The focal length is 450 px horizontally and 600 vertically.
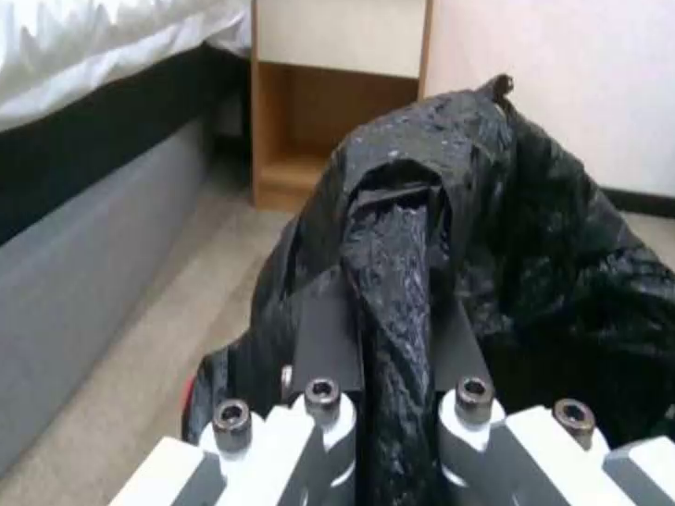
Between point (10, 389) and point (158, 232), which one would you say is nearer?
point (10, 389)

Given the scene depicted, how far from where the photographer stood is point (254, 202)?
117.0cm

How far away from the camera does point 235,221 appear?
1.10m

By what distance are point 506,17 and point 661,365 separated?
1.16m

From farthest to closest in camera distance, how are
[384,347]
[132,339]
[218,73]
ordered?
[218,73] > [132,339] > [384,347]

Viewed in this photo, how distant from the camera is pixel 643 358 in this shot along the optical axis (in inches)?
8.96

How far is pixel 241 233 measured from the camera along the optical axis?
1.05 m

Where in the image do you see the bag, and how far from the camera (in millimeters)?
(394,316), 100 millimeters

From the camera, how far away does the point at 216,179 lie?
1.28 metres

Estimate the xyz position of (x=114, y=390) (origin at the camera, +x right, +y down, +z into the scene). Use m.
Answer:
(-0.326, 0.151, 0.648)

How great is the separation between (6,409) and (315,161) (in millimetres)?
862

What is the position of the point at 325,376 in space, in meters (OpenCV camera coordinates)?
(-0.003, 0.020, 0.097)

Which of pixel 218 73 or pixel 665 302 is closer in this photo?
pixel 665 302

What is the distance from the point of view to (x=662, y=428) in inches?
8.77

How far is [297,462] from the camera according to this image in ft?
0.25

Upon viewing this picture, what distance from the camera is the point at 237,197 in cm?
120.4

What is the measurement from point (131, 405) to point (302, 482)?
63.5cm

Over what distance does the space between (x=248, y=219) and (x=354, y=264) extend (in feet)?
3.38
